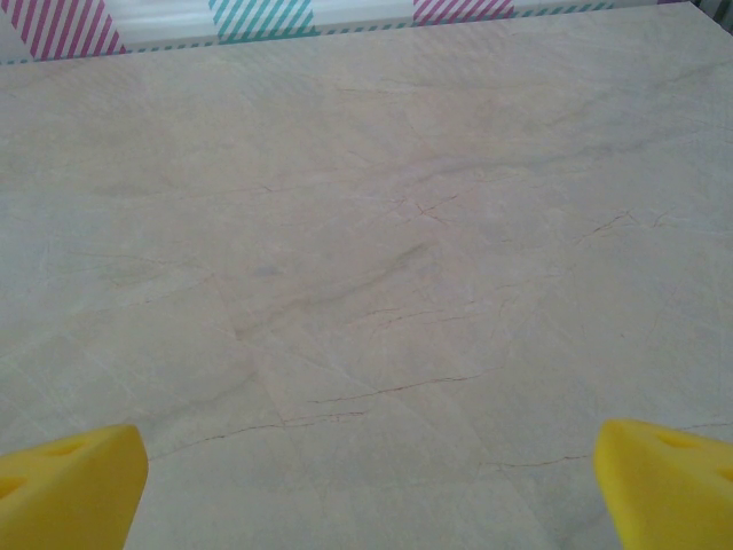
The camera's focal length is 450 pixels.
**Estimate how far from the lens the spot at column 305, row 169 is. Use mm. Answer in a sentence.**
The camera is separated from the spot at column 305, row 169 by 261 mm.

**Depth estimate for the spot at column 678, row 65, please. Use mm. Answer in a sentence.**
The spot at column 678, row 65 sits 300 mm from the camera.

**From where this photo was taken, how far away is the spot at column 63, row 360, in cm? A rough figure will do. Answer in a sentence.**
Seen from the camera, the spot at column 63, row 360 lies at a depth of 19 cm.

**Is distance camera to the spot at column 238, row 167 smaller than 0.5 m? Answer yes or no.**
yes

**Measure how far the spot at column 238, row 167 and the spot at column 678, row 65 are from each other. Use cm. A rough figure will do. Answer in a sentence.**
The distance from the spot at column 238, row 167 to the spot at column 678, row 65 is 30 cm.

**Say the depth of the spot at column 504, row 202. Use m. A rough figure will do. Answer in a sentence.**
The depth of the spot at column 504, row 202 is 0.23 m.

